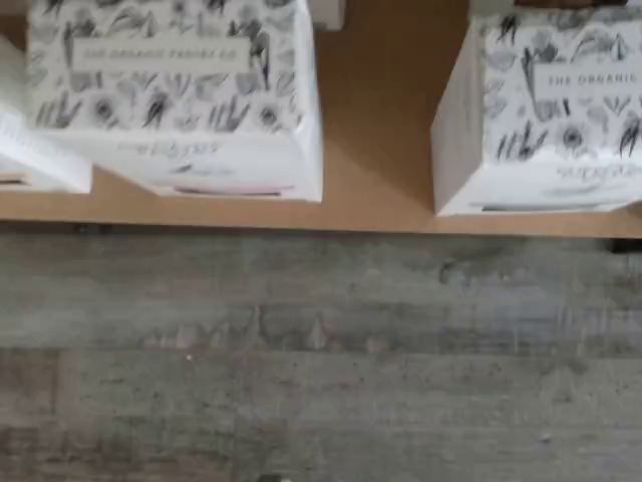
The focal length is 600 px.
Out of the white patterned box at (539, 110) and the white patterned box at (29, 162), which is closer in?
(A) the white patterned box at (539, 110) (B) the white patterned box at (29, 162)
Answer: A
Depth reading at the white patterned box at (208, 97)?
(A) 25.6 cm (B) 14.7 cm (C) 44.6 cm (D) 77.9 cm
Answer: A
